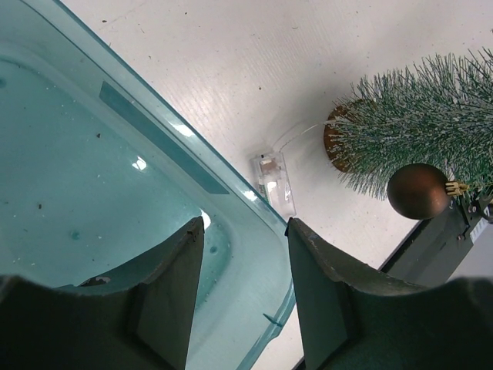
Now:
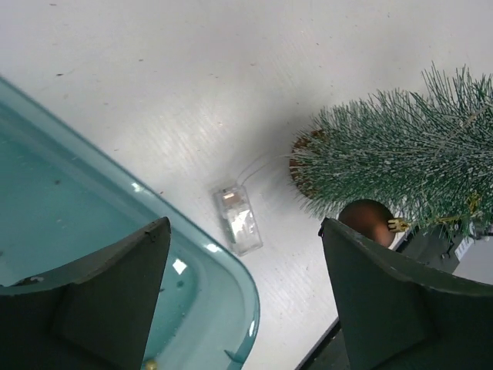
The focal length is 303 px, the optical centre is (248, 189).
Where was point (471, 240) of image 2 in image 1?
[485, 223]
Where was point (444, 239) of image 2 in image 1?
[461, 221]
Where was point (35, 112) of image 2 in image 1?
[99, 47]
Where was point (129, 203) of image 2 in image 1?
[168, 162]
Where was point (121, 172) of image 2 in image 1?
[179, 120]
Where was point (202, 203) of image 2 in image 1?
[239, 168]
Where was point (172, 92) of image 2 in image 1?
[215, 50]
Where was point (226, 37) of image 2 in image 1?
out of view
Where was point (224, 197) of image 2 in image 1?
[262, 162]
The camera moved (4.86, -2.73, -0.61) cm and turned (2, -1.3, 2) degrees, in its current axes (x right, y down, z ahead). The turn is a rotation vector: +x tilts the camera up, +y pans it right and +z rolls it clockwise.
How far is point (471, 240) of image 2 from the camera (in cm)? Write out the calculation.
Match in image 1: (485, 223)
Lens distortion: small
Corrected for the turn = (485, 223) rotated by (-2, 1.3, -2) degrees = (499, 226)
Disparity in x = 499 − 471 = 28 px
Pixels from centre = 499 − 248 = 251 px
Depth = (focal length × move right − pixels from centre × move ahead) ÷ disparity = (303 × 4.86 − 251 × (-0.61)) ÷ 28 = (1472.58 − (-153.11)) ÷ 28 = 1625.69 ÷ 28 = 58.1 cm
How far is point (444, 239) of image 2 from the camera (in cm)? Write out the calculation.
Match in image 1: (461, 221)
Lens distortion: small
Corrected for the turn = (461, 221) rotated by (-2, 1.3, -2) degrees = (474, 225)
Disparity in x = 474 − 444 = 30 px
Pixels from centre = 474 − 248 = 226 px
Depth = (focal length × move right − pixels from centre × move ahead) ÷ disparity = (303 × 4.86 − 226 × (-0.61)) ÷ 30 = (1472.58 − (-137.86)) ÷ 30 = 1610.44 ÷ 30 = 53.7 cm
